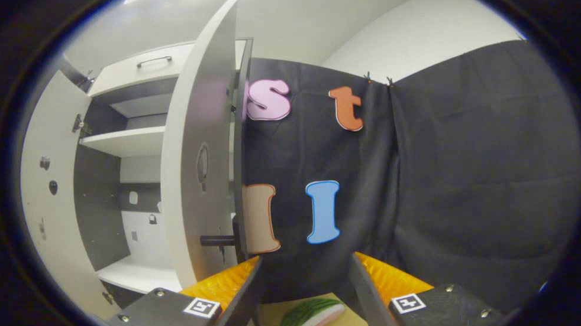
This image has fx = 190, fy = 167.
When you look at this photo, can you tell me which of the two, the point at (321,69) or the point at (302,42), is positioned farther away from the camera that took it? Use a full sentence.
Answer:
Between the point at (321,69) and the point at (302,42), the greater distance from the camera belongs to the point at (302,42).
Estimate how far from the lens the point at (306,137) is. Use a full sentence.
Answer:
The distance between the lens and the point at (306,137) is 85.7 cm.
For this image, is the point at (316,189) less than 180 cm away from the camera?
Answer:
Yes.
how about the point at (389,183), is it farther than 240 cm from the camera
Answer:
No.
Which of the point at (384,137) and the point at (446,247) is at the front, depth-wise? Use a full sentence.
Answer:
Looking at the point at (384,137) and the point at (446,247), the camera sits closer to the point at (446,247).
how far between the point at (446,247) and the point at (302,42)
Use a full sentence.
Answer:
Going straight from the point at (446,247) to the point at (302,42) covers 257.3 cm.
